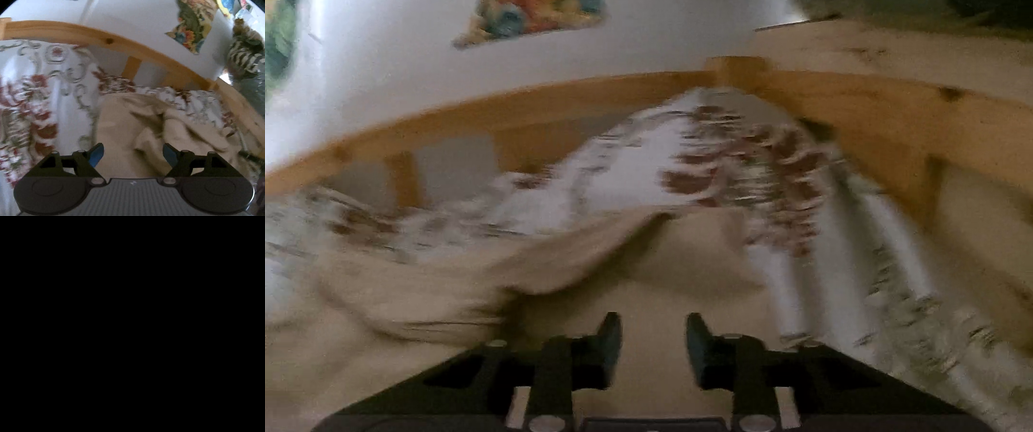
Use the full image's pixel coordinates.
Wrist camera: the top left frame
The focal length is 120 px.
Input: Depth-wise, which is further back, the floral bedspread at [33, 93] or the wooden bed frame rail at [116, 45]? Reply in plain English.
Output: That's the wooden bed frame rail.
Input: Which is farther away in this picture, pixel [187, 95] or the large beige garment at [149, 126]? Reply in plain English.
Output: Pixel [187, 95] is further away.
Input: What is the depth value of pixel [112, 147]? Reply in plain English.
Output: Close to 0.210 m.
Input: From where this photo was taken, how far away is pixel [105, 40]? Reply in plain English.
Output: 0.320 m.
Input: From where this photo was taken, how far away is pixel [122, 121]? Reply in plain English.
Output: 0.261 m from the camera.
Input: How do pixel [138, 14] and pixel [215, 42] compare, which is closer to the camera? Reply in plain English.
Output: Looks like pixel [138, 14].
